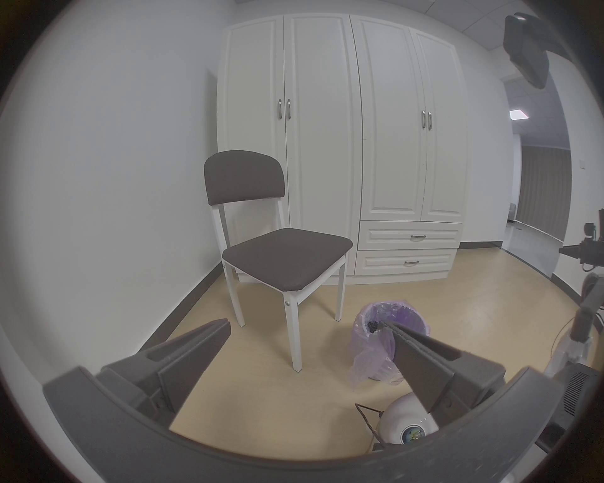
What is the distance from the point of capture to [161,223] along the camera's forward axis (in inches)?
25.73

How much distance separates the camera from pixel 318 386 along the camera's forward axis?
1.533 ft

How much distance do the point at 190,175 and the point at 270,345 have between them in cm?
105.1

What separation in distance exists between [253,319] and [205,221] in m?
0.728

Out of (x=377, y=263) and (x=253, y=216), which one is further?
(x=377, y=263)

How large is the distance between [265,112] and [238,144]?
8.76 inches

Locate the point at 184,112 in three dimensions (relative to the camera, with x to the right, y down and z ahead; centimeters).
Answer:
(-71.0, -78.2, 67.8)

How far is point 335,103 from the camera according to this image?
0.671 metres

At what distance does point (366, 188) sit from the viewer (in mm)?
827

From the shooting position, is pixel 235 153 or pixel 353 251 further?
pixel 353 251

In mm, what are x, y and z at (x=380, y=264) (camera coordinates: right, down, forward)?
(506, 144, 992)

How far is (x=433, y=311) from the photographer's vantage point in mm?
736

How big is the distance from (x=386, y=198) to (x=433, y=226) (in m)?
0.390

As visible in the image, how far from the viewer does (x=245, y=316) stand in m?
0.816

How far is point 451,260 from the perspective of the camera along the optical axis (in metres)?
0.943

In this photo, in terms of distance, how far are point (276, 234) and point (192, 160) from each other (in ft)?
2.500

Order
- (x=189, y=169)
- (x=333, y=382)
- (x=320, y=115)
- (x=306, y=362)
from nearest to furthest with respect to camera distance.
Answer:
(x=333, y=382) → (x=306, y=362) → (x=320, y=115) → (x=189, y=169)

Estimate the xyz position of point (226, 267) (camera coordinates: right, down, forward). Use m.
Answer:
(-0.306, 0.099, 0.614)

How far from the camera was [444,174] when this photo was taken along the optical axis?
0.747 meters

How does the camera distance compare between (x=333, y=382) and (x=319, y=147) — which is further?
(x=319, y=147)

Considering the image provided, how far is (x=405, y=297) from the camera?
0.890 meters

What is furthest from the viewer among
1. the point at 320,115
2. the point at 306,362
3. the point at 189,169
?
the point at 189,169

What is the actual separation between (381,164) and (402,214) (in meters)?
0.321
